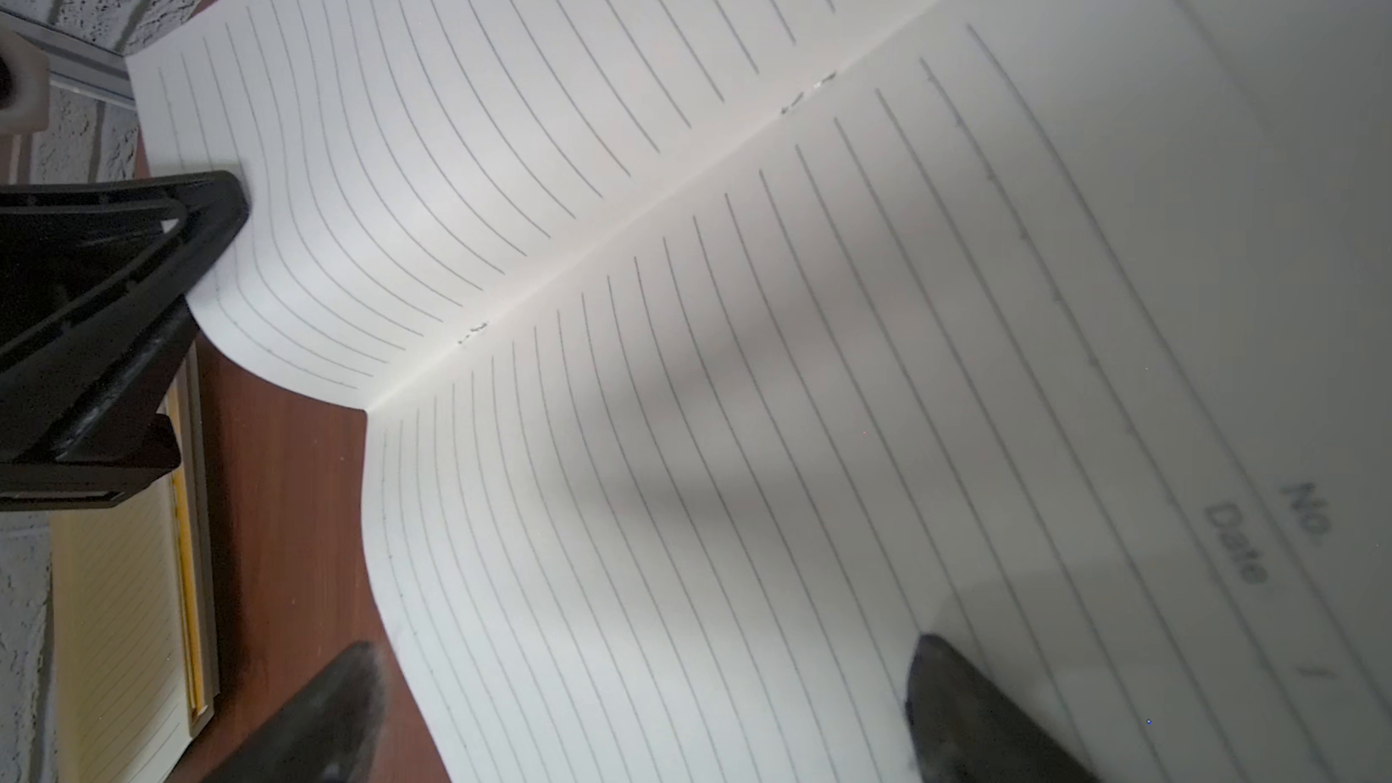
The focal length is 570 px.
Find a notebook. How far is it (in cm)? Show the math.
Pixel: (131, 579)
Edge pixels: (53, 609), (212, 600)
Apparent span = sqrt((212 - 53)**2 + (609 - 600)**2) = 159 px
Real span ~ 7.3 cm
Depth = focal length * real span / apparent span = 570 * 7.3 / 159 = 26.2 cm
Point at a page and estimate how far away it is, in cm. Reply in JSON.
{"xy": [527, 28], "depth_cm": 13.3}
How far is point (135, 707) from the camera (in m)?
0.272
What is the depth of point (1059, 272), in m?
0.086
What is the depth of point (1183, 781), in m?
0.075
